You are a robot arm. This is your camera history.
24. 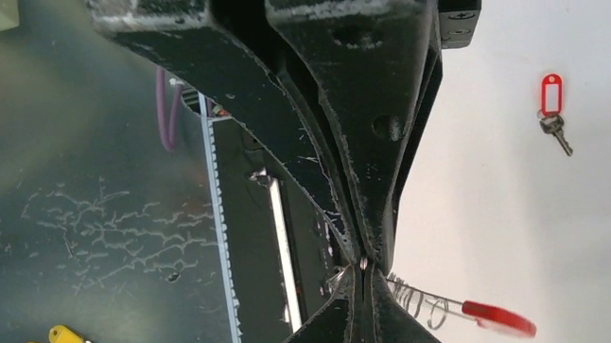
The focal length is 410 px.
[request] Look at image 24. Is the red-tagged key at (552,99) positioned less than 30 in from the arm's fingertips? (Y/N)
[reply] Y
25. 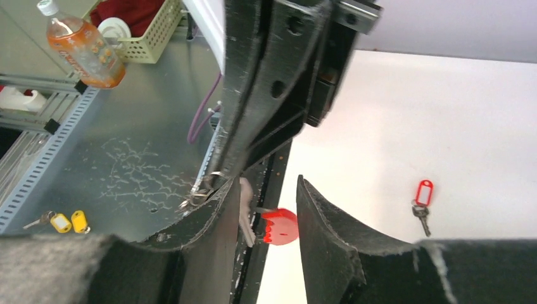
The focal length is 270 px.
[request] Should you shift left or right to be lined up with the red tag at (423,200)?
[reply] right
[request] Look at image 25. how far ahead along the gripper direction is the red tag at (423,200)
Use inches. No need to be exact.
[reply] around 6 in
